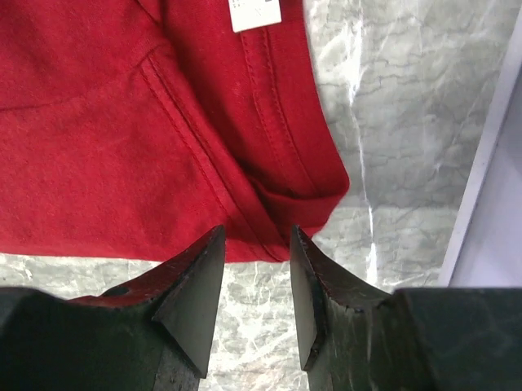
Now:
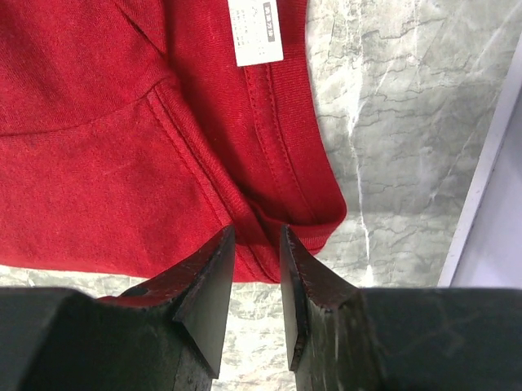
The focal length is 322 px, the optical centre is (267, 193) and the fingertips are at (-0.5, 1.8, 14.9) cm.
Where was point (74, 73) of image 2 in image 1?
[65, 44]
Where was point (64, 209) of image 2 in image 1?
[58, 189]
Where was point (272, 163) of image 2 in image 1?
[271, 135]
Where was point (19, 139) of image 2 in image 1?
[10, 114]
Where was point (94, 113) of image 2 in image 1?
[86, 85]
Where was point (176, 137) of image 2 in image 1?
[172, 109]
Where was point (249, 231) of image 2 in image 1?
[250, 209]
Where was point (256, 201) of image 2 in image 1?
[256, 177]
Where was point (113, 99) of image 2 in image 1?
[106, 70]
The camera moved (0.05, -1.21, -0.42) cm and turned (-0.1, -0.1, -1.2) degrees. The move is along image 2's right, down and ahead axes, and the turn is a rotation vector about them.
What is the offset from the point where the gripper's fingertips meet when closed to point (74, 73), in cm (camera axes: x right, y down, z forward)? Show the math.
Same point in image 1: (65, 44)
Lens distortion: small
With the camera's turn undone = (65, 44) rotated by (0.1, 0.1, 1.2) degrees = (69, 39)
Parallax in y = 39 - 73 = -34 px
Pixels from centre = 39 - 193 = -154 px
Depth = (focal length · move down - pixels from centre · move ahead) / parallax = (322 · (-1.21) - (-154) · (-0.42)) / (-34) = (-389.62 - 64.68) / (-34) = -454.3 / (-34) = 13.4 cm
Right of the camera = (x - centre x) · depth / focal length = (74 - 267) · 13.4 / 322 = -8.0 cm
Down from the camera = (y - centre y) · depth / focal length = (73 - 193) · 13.4 / 322 = -5.0 cm
Offset = (right, down, depth) - fingertips = (-8.0, -5.0, 13.4) - (-0.5, 1.8, 14.9) = (-7.5, -6.8, -1.5) cm
Between the fingers? no
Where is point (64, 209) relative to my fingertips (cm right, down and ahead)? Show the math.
Same point in image 1: (58, 189)
Lens distortion: small
With the camera's turn undone = (58, 189) rotated by (0.1, 0.1, 1.2) degrees = (59, 184)
Parallax in y = 184 - 209 = -25 px
Pixels from centre = 184 - 193 = -9 px
Depth = (focal length · move down - pixels from centre · move ahead) / parallax = (322 · (-1.21) - (-9) · (-0.42)) / (-25) = (-389.62 - 3.78) / (-25) = -393.4 / (-25) = 15.7 cm
Right of the camera = (x - centre x) · depth / focal length = (64 - 267) · 15.7 / 322 = -9.9 cm
Down from the camera = (y - centre y) · depth / focal length = (209 - 193) · 15.7 / 322 = 0.8 cm
Offset = (right, down, depth) - fingertips = (-9.9, 0.8, 15.7) - (-0.5, 1.8, 14.9) = (-9.4, -1.0, 0.8) cm
Between the fingers? no
